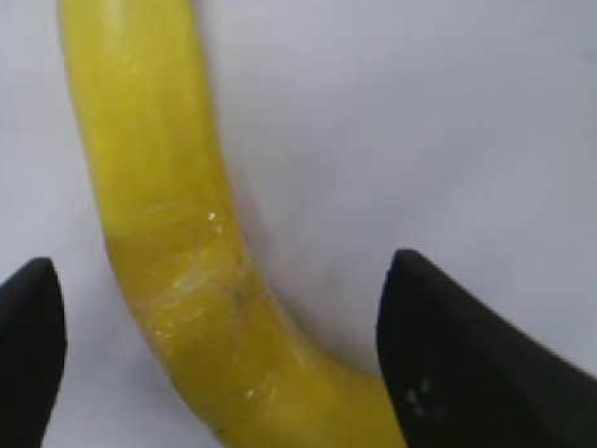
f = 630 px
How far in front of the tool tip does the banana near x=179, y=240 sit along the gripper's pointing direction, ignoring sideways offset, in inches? Approximately 0.6 in.
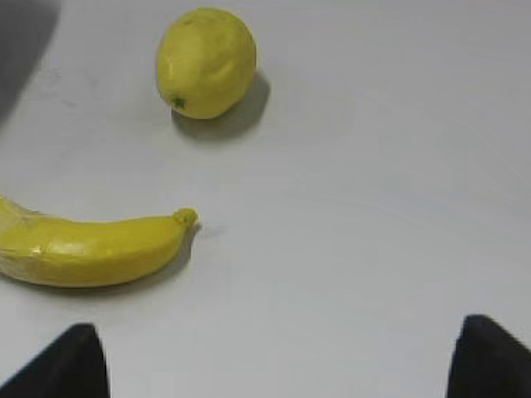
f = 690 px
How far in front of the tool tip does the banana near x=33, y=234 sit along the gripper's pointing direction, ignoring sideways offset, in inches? Approximately 9.6 in.
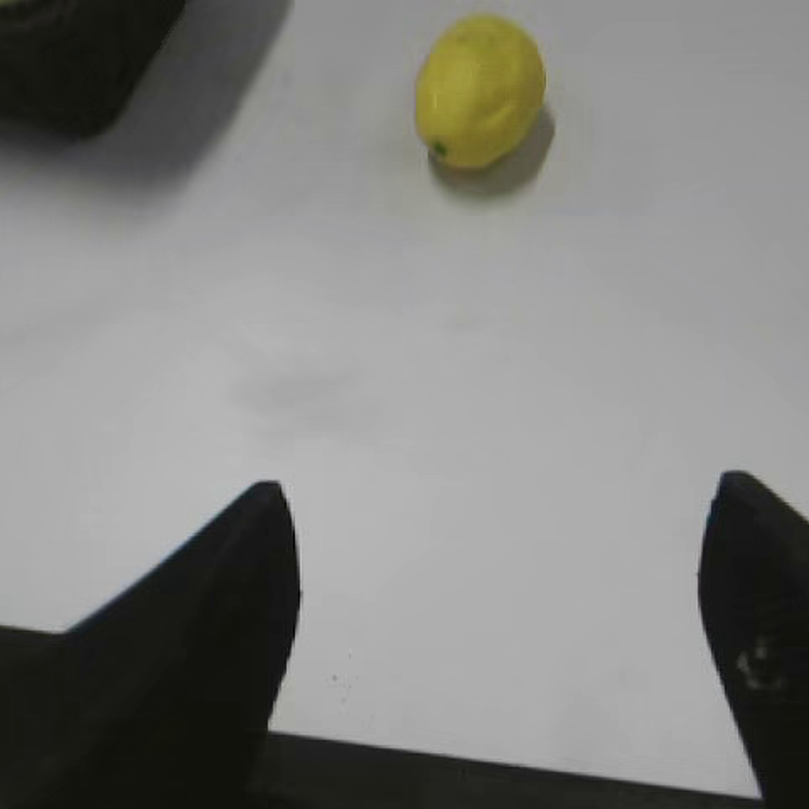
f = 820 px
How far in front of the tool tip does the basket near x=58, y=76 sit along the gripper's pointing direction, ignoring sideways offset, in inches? Approximately 12.0 in.
